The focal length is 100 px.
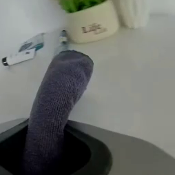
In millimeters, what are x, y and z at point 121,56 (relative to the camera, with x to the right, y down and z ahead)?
(64, -53, 196)

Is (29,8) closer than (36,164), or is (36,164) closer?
(36,164)

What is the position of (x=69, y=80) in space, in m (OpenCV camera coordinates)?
(-0.017, -0.007, 0.099)

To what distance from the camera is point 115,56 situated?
20.1cm

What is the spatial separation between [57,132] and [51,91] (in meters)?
0.036

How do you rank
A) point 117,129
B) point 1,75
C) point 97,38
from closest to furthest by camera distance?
point 117,129 < point 97,38 < point 1,75

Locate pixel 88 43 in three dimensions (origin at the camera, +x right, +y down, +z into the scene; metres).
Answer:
(0.007, -0.103, 0.241)

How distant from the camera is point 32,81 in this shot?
210mm

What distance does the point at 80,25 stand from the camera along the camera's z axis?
208 mm

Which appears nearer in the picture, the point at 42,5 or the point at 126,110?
the point at 126,110

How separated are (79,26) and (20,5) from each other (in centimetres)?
29.7

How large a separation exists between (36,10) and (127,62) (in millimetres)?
351

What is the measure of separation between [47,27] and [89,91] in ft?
1.084

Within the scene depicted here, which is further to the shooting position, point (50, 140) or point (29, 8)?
point (29, 8)

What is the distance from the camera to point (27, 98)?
0.184 metres

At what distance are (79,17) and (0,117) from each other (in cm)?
27.7

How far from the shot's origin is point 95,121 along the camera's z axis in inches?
5.60

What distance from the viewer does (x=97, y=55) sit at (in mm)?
211

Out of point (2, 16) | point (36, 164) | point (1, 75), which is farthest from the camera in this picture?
point (2, 16)

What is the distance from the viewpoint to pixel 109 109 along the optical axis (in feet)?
0.487

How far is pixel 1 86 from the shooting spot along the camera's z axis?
22.7 cm

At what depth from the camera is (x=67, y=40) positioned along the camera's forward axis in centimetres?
25.8

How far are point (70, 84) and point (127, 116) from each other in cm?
8.6
